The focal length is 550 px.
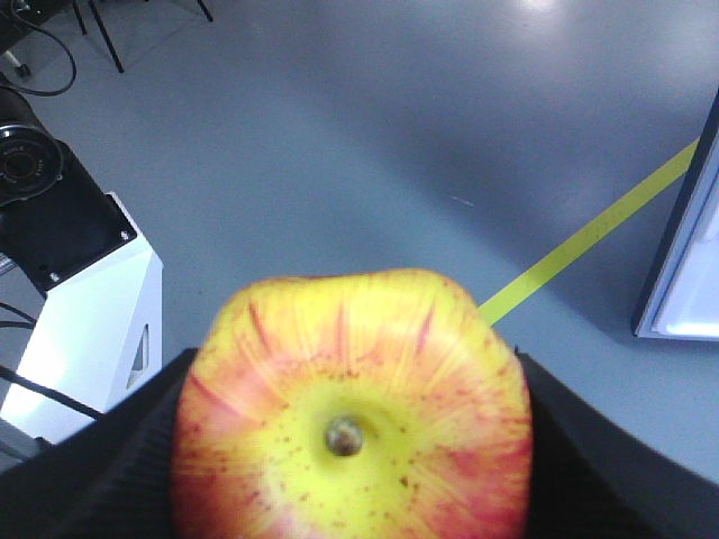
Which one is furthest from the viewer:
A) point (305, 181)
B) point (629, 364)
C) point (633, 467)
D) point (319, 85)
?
point (319, 85)

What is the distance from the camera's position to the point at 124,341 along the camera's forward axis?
1.553 ft

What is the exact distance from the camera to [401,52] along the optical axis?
210.9cm

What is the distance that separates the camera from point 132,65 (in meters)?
2.361

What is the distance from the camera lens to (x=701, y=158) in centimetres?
80.1

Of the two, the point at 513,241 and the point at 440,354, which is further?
the point at 513,241

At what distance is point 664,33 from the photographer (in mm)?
1929

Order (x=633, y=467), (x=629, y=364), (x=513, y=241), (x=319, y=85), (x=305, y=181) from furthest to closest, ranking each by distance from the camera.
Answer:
1. (x=319, y=85)
2. (x=305, y=181)
3. (x=513, y=241)
4. (x=629, y=364)
5. (x=633, y=467)

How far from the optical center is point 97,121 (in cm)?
210.3

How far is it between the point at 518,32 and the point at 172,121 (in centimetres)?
131.3

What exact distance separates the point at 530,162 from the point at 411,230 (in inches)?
16.51

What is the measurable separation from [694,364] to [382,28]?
1678 mm

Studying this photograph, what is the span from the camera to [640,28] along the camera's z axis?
197.0cm

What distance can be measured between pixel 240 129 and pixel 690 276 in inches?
56.84

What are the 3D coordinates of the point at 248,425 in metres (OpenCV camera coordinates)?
(-0.018, 0.028, 0.090)

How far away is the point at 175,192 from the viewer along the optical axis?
1.751 meters

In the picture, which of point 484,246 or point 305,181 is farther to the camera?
point 305,181

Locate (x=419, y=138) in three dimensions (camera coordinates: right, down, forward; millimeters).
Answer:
(185, -348, 1751)

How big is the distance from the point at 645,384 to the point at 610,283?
0.842 feet

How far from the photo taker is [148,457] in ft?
0.266

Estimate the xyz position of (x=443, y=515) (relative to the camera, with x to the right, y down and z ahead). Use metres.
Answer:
(0.013, 0.041, 0.087)

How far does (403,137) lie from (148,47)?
4.448ft

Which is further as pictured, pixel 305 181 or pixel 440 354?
pixel 305 181
